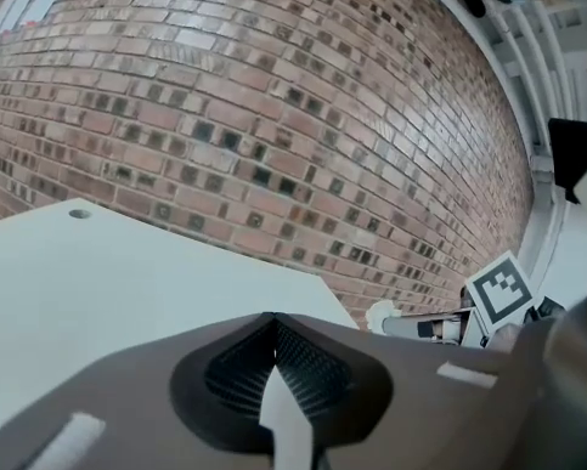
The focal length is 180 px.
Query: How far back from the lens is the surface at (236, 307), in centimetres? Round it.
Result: Around 31 cm.
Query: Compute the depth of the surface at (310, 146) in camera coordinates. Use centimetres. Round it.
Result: Around 48 cm.
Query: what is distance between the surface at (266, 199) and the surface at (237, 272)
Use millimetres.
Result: Around 213 mm.
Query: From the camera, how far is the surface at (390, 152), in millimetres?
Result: Around 560 mm.
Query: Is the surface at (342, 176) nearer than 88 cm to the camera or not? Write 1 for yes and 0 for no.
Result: 1
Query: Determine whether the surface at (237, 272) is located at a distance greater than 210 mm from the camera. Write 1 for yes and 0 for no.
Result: 1
